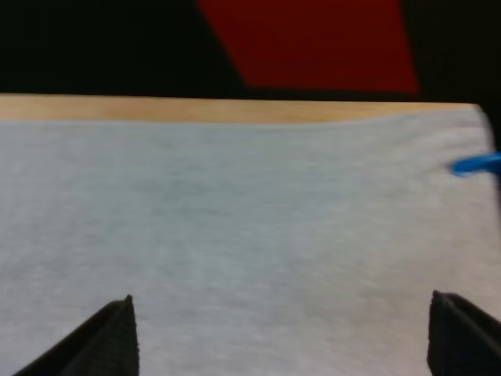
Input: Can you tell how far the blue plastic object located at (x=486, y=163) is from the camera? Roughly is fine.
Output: 44 cm
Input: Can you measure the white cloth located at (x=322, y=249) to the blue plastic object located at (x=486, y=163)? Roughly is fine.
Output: 17 cm
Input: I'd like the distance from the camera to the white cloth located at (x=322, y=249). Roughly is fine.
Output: 41 cm
